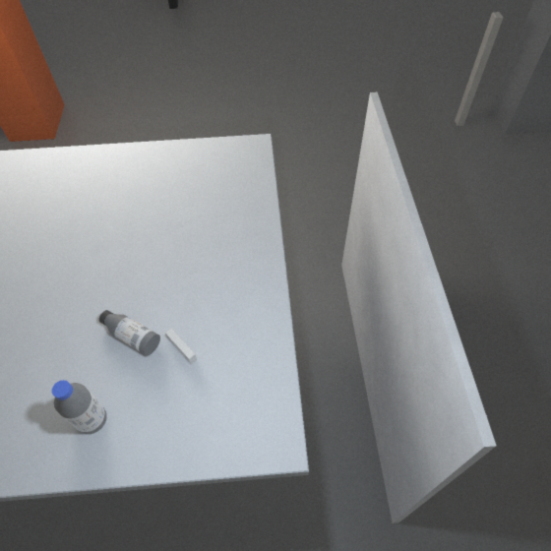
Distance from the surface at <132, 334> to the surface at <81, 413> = 19.1 cm
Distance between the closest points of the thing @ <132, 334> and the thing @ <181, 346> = 1.2 cm
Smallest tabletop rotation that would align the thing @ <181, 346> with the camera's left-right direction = 47 deg
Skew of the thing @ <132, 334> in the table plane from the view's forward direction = 58 deg
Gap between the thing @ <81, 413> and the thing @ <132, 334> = 12.2 cm
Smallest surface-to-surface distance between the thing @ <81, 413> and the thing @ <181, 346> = 17.7 cm
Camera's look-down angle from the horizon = 55 deg
